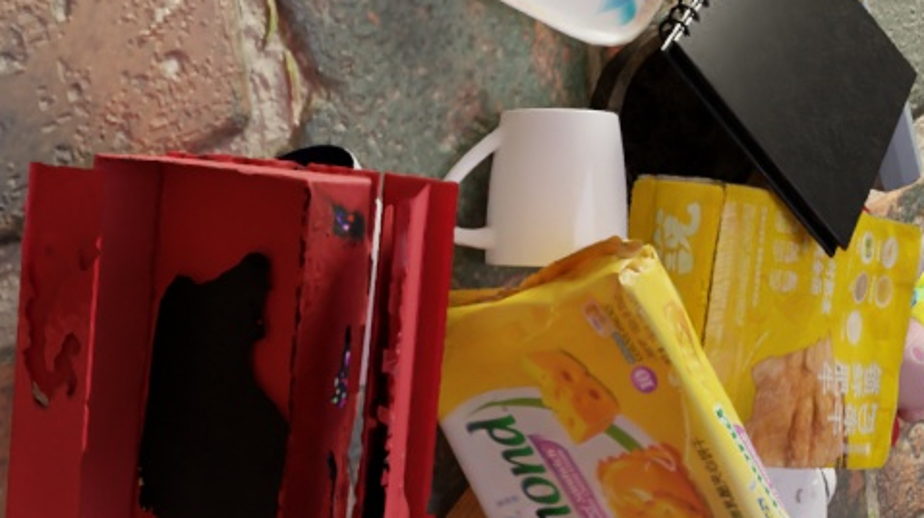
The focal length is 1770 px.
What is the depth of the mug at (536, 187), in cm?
101.2
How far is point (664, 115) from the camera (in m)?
1.07
